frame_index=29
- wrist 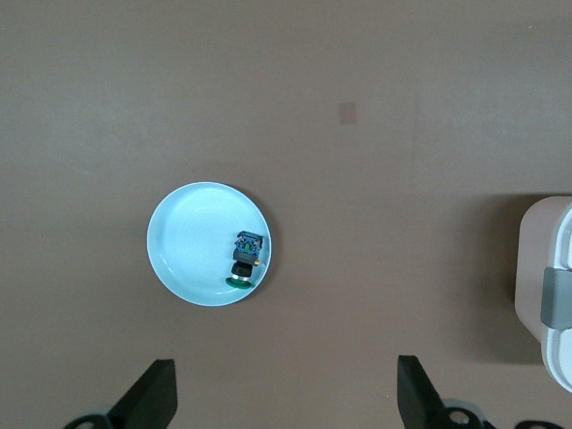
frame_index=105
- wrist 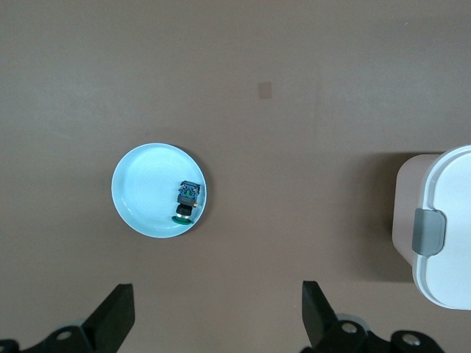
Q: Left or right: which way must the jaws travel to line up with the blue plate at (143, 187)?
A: left
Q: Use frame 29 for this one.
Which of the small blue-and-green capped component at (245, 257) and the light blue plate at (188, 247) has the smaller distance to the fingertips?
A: the small blue-and-green capped component
